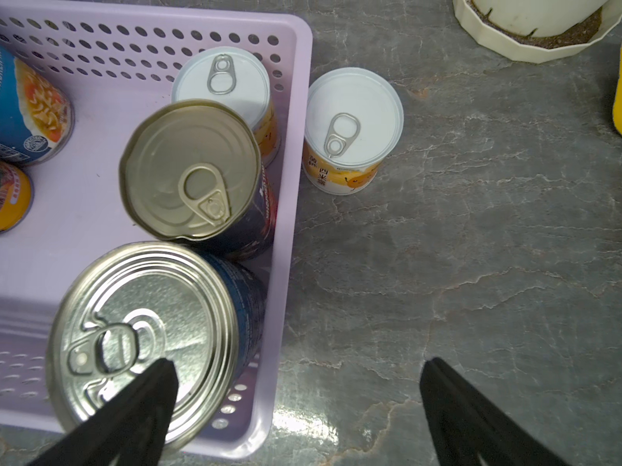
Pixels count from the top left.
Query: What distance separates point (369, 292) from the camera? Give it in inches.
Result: 9.1
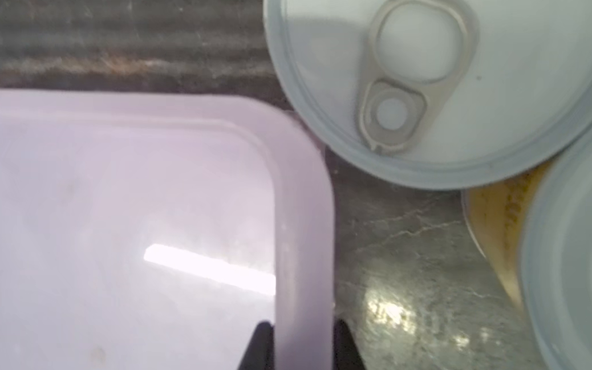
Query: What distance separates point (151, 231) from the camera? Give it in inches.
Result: 6.2
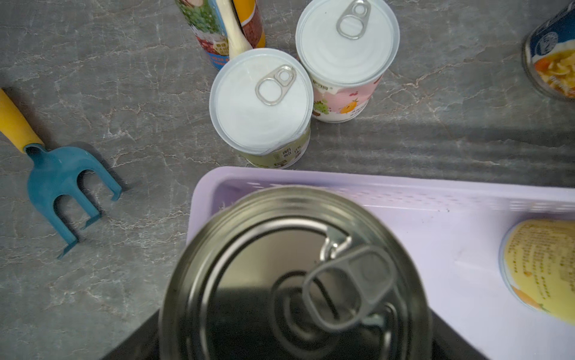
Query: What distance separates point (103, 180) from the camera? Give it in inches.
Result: 7.9
